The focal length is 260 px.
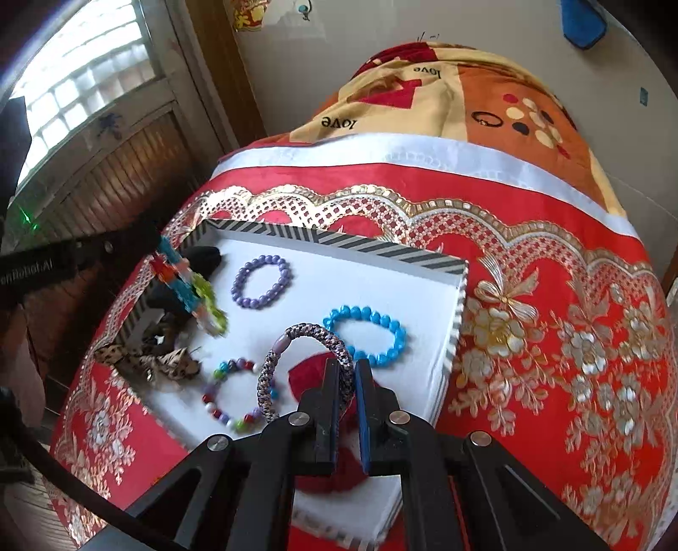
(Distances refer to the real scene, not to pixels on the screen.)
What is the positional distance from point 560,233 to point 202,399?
403mm

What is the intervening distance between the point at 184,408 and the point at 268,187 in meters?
0.294

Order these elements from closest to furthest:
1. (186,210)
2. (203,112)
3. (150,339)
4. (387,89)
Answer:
(150,339) → (387,89) → (186,210) → (203,112)

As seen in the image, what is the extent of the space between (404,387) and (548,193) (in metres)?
0.270

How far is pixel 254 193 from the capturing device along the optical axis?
0.335 metres

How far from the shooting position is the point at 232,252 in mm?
310

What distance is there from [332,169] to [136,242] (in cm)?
25.5

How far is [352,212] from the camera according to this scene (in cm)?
27.4

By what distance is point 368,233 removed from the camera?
0.867 ft

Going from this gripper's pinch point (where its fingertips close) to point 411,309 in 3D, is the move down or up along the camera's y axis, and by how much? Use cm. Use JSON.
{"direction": "up", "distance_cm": 2.9}

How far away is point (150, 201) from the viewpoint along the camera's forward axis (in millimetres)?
448

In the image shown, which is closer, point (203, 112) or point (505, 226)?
point (505, 226)

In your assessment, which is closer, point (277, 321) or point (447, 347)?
point (447, 347)

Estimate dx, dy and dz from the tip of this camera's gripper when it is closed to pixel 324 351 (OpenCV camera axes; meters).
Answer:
(-0.015, 0.005, 0.085)

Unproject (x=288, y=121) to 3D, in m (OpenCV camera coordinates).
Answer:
(-0.150, -0.509, 0.606)

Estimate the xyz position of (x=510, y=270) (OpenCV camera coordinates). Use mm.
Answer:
(169, -30, 221)

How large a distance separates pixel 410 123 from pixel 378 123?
0.149 feet

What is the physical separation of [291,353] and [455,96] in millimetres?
444

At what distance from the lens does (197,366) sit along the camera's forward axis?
205mm

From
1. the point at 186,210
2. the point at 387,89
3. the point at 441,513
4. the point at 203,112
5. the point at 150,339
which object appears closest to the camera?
the point at 441,513

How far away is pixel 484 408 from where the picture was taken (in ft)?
0.543

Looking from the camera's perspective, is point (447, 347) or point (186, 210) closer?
point (447, 347)

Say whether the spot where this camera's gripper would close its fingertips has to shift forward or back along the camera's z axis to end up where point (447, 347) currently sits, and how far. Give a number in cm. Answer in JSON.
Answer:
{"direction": "forward", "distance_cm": 5.0}

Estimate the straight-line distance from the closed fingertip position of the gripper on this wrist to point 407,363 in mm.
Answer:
85

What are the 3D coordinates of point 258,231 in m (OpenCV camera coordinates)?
(-0.097, -0.081, 0.288)

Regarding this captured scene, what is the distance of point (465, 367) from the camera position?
187mm

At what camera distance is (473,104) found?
28.8 cm
